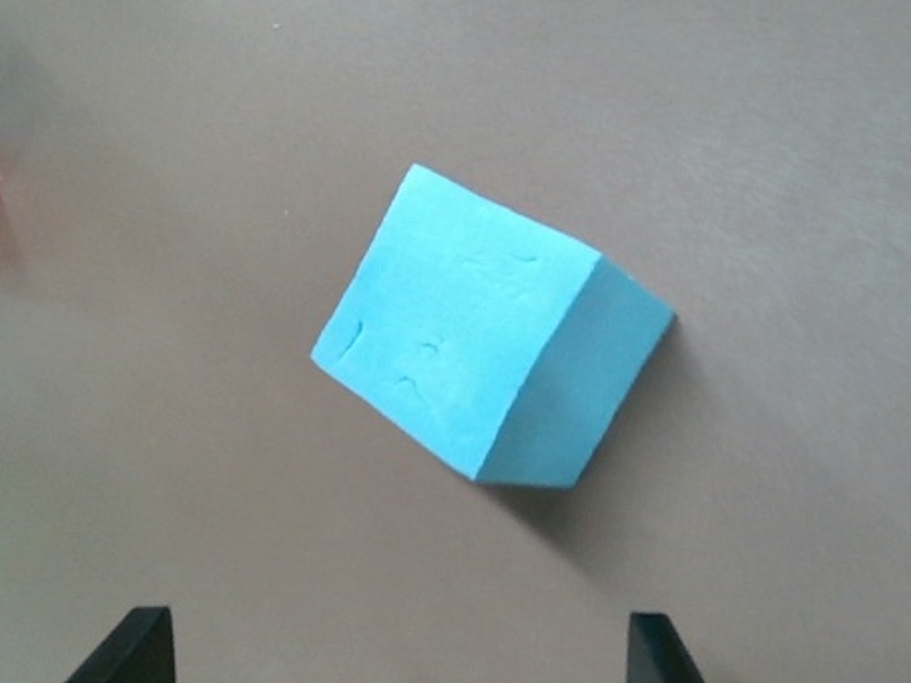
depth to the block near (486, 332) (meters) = 0.186
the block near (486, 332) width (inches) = 3.3
